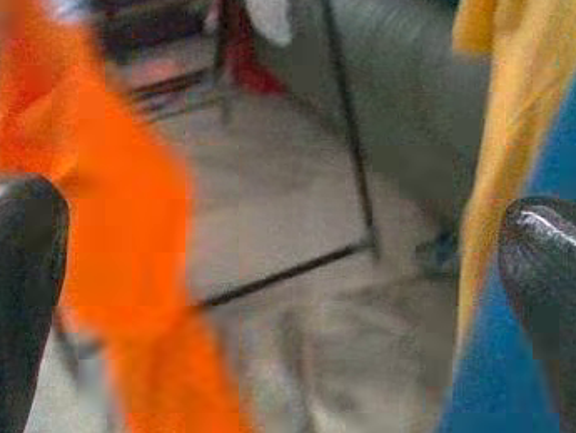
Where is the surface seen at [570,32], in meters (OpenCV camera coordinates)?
(0.191, -0.125, 0.461)

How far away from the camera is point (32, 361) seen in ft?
0.284

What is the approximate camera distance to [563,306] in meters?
0.086

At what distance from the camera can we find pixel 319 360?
3.290ft

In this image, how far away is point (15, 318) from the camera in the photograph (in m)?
0.079

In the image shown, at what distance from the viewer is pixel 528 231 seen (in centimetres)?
9.5

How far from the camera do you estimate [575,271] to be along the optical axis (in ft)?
0.274

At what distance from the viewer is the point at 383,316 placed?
1053mm

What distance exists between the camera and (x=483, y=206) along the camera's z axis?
1.707ft

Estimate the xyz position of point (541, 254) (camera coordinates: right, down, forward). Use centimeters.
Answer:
(3.3, 0.5, 9.2)

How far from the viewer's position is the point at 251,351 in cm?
101.8
